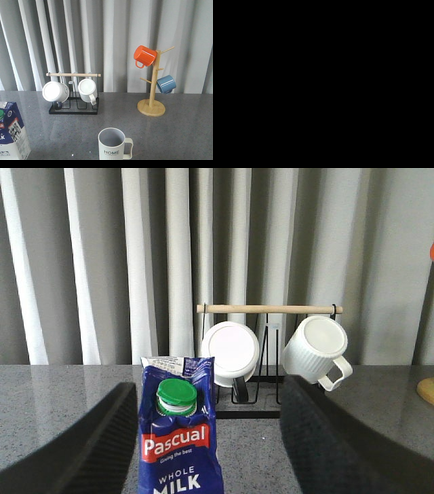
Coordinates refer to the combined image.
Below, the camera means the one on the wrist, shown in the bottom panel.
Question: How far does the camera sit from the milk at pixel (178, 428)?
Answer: 0.243 m

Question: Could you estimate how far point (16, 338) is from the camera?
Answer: 0.753 m

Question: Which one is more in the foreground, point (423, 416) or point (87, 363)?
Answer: point (423, 416)

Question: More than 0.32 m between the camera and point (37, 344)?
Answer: yep

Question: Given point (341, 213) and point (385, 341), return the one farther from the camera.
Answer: point (385, 341)

